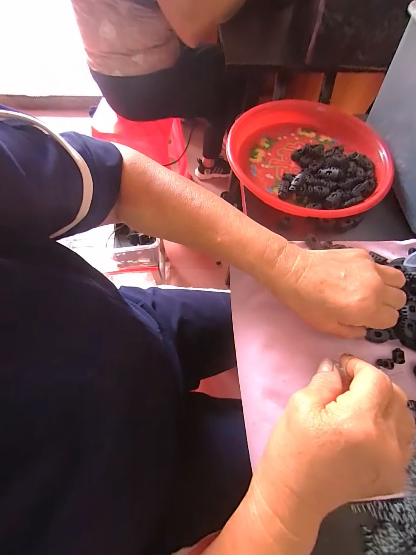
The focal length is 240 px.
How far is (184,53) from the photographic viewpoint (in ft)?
2.240

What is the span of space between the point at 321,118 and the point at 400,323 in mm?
352

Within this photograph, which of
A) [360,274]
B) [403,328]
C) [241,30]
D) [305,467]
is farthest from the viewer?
[241,30]

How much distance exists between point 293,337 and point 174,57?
88.0cm

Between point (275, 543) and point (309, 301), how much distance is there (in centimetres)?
17.2

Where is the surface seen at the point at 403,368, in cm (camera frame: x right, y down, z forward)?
(20.6, 9.5, 24.8)

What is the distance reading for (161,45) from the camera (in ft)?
2.225

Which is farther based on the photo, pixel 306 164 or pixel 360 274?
pixel 306 164

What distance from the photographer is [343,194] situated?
326 millimetres

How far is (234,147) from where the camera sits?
383 millimetres

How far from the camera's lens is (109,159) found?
0.246 meters

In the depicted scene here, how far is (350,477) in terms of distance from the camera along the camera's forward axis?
0.156 metres

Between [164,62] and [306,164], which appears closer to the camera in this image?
[306,164]

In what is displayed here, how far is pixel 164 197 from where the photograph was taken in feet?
0.824

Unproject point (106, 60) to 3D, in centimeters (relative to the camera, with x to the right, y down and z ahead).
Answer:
(-29.0, -61.9, 67.2)

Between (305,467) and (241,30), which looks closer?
(305,467)

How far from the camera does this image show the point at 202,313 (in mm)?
445

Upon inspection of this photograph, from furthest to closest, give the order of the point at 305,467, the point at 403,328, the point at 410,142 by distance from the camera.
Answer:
the point at 410,142
the point at 403,328
the point at 305,467

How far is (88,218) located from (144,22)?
0.686 metres

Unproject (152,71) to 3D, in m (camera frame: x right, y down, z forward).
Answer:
(-0.172, -0.636, 0.728)

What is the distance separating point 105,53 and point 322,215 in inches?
30.55

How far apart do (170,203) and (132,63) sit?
716 millimetres

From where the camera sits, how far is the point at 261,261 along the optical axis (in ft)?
0.759
